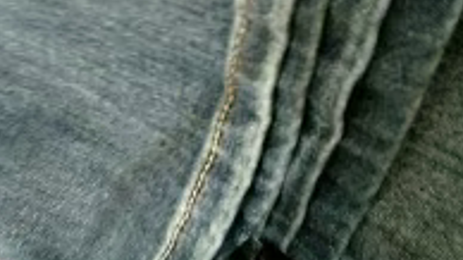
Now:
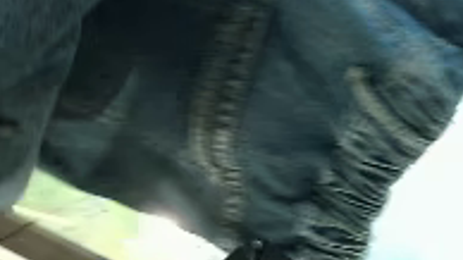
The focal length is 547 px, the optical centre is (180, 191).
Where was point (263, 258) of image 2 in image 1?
on the gripper
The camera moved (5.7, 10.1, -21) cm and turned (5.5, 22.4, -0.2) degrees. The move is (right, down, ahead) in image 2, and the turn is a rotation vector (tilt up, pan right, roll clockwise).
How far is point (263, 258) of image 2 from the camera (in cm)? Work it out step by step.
Match in image 1: it moves with the camera, so can't triangulate
Depth ≈ 14.8 cm
